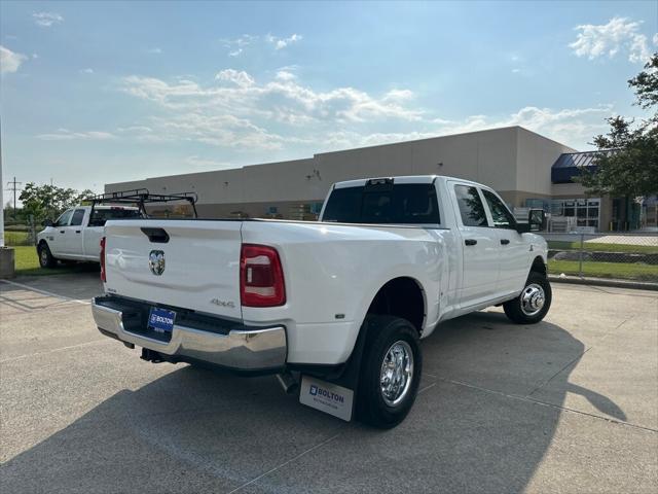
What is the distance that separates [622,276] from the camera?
492 inches

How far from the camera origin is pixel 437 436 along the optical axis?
3.56 m

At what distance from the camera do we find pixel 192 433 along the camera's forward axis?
11.7ft

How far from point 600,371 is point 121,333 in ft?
15.6

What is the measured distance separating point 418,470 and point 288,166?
141 ft

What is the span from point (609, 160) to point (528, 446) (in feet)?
70.9

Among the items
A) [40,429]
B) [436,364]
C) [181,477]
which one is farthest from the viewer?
[436,364]

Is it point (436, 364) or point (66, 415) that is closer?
point (66, 415)

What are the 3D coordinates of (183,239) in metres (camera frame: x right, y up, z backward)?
(-1.02, 0.05, -3.38)

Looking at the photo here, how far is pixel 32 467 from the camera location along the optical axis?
3082mm

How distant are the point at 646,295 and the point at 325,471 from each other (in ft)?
32.7

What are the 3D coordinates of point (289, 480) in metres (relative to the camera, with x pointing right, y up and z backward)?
(-0.24, -1.43, -2.96)

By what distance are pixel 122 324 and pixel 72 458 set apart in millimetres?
965

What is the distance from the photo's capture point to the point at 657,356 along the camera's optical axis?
5703mm

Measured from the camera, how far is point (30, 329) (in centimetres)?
673

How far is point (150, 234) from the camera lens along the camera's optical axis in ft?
12.0

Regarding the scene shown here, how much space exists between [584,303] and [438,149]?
26.5m

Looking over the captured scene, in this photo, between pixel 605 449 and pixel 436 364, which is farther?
pixel 436 364

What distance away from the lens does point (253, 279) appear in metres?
2.97

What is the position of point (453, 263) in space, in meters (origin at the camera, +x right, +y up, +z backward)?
(1.21, -0.16, -4.70)

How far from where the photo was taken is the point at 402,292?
435 cm

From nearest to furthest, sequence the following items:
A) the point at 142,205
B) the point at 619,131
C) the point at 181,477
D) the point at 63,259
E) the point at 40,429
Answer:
the point at 181,477 → the point at 40,429 → the point at 142,205 → the point at 63,259 → the point at 619,131

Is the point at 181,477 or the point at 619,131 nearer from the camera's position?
the point at 181,477
